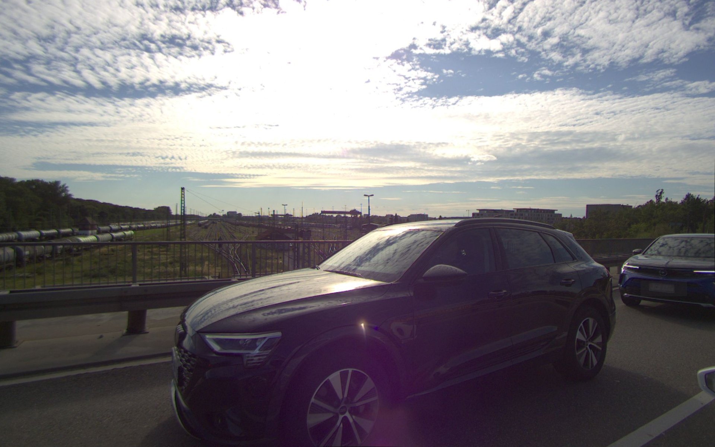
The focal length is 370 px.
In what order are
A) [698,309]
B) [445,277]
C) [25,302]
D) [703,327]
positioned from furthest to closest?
[25,302] → [698,309] → [703,327] → [445,277]

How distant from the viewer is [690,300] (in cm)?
667

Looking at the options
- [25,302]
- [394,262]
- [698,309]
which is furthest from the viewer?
[25,302]

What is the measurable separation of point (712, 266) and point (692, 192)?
98.4m

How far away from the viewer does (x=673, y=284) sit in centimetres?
681

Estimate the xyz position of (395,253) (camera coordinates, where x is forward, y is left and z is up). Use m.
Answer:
(4.59, -0.44, -0.33)

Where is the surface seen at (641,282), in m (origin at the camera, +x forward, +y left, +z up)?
(6.71, -5.14, -0.98)

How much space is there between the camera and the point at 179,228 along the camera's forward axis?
182 ft

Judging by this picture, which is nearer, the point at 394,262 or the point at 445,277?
the point at 445,277

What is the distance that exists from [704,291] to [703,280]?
0.20m

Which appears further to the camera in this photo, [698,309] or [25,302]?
[25,302]

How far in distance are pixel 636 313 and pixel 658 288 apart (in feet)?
2.07

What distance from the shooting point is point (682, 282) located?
6.66 metres

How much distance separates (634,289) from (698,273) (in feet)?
3.39

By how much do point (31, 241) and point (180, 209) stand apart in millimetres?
53317

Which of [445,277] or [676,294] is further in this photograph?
[676,294]

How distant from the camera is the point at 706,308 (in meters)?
7.12

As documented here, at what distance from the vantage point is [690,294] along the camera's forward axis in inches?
259

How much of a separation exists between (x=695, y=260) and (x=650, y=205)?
8178 cm

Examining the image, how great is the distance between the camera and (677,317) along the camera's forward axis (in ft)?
21.2

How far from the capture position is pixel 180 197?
55288 millimetres

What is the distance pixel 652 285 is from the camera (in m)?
7.05

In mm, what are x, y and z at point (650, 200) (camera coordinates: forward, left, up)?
(72514, -57304, 4787)
